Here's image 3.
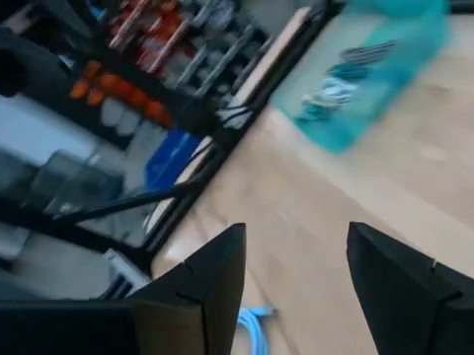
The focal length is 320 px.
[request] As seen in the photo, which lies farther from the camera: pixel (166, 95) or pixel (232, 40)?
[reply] pixel (232, 40)
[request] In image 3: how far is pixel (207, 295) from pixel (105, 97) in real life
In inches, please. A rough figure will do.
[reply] 122 in
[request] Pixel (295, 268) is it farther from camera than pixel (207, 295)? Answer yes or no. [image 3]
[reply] yes
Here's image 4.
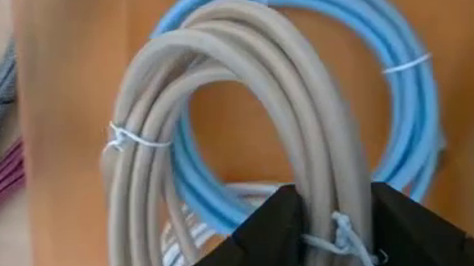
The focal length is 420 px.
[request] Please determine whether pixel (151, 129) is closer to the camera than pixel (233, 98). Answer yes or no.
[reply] yes
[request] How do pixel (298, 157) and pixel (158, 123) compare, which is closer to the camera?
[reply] pixel (298, 157)
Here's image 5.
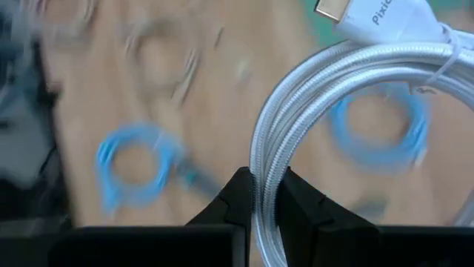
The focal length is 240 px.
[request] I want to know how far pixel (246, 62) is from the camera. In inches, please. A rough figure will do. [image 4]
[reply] 4 in
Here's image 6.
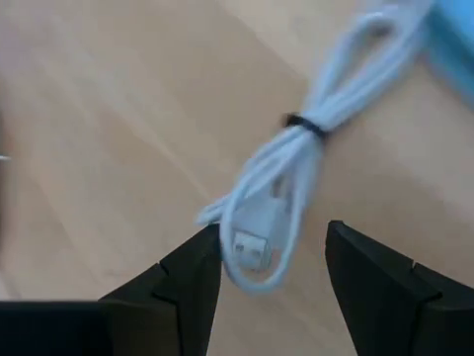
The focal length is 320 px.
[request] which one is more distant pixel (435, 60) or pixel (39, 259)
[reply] pixel (39, 259)
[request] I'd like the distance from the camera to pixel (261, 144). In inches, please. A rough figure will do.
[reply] 5 in
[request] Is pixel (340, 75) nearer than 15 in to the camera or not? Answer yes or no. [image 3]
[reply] no
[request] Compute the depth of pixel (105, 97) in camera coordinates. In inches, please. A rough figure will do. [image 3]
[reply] 113 in
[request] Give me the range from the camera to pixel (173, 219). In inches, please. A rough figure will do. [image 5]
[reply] 16 in
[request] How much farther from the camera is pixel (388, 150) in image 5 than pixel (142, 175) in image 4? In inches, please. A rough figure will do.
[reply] 8 in
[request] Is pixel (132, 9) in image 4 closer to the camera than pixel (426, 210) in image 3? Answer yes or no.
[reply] yes
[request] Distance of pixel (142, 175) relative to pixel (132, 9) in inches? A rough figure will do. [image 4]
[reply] 4 in
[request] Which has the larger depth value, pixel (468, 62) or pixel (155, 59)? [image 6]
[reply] pixel (155, 59)
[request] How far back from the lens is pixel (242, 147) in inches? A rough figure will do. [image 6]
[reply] 6 in
